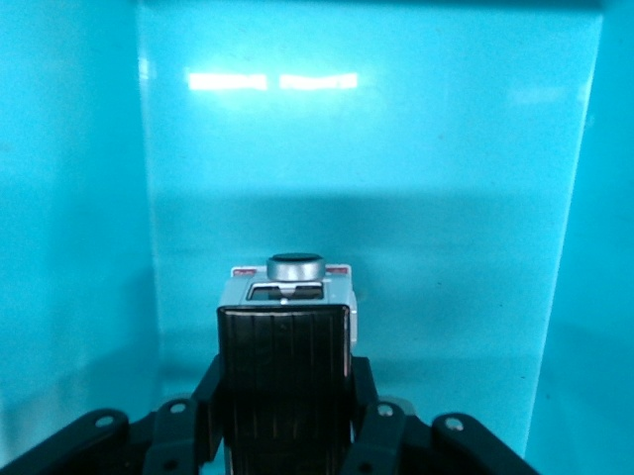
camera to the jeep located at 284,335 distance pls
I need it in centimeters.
11.9 cm
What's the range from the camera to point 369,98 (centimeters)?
18.3 cm
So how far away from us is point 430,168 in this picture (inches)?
7.6 in
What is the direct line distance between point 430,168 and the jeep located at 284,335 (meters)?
0.118 m
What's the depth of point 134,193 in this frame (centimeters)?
17.8 cm
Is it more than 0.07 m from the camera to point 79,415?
yes
